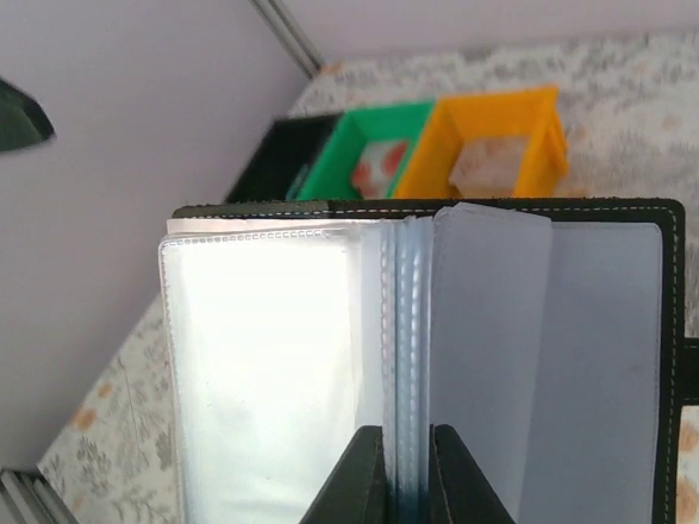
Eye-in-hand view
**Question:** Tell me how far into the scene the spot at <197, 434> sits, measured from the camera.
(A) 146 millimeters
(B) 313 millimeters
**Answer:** A

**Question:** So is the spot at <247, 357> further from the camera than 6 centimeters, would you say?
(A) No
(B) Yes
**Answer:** B

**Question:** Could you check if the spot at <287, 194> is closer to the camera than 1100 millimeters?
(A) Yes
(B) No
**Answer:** A

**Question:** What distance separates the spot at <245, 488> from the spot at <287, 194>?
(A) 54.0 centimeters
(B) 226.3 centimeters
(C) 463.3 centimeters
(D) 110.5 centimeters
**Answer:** A

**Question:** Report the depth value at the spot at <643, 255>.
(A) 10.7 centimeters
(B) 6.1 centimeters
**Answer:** A

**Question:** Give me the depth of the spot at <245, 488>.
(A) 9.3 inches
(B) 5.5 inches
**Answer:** B

